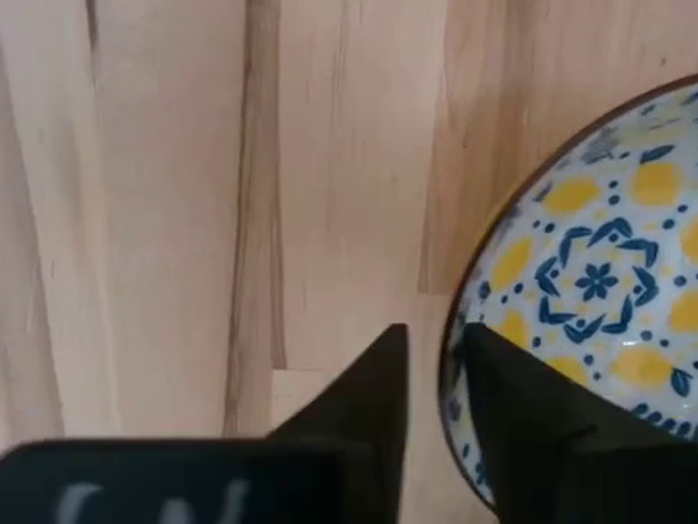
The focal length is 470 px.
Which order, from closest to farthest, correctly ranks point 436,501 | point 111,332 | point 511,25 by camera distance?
point 511,25, point 111,332, point 436,501

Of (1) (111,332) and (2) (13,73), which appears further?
(1) (111,332)

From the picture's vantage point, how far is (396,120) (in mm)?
137

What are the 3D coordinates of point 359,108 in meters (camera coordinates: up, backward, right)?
(0.044, -0.136, 0.003)

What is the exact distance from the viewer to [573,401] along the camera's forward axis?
0.216ft

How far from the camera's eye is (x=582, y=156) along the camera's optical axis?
0.105 m

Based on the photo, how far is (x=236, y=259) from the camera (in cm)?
15.0

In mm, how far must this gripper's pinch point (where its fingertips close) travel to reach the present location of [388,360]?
29

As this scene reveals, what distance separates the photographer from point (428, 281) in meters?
0.153

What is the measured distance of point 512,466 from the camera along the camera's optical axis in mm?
73

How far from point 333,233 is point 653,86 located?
0.351ft

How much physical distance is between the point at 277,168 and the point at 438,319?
0.235 ft

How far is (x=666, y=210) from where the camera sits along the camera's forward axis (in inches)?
4.43

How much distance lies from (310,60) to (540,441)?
0.369 feet

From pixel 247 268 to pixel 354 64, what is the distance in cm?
6.9

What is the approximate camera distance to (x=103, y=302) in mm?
155

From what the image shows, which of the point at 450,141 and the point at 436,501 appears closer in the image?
the point at 450,141

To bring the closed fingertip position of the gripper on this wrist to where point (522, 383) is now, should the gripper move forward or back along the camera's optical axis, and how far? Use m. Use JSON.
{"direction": "back", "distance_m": 0.036}

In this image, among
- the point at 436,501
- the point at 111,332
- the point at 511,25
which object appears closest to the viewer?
the point at 511,25

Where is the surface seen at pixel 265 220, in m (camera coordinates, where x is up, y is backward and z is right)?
(0.013, -0.146, -0.025)

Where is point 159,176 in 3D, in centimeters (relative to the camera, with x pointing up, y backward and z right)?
(2.5, -14.2, -5.4)

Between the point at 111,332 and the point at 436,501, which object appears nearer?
the point at 111,332

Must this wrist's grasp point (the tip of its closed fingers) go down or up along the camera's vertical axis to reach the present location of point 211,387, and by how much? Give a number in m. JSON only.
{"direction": "down", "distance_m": 0.023}

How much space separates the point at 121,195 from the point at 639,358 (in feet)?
0.509

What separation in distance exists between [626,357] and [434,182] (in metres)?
0.075

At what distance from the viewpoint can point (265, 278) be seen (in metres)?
0.152

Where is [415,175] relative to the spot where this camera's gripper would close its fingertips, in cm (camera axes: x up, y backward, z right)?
(4.6, -3.4, -0.1)
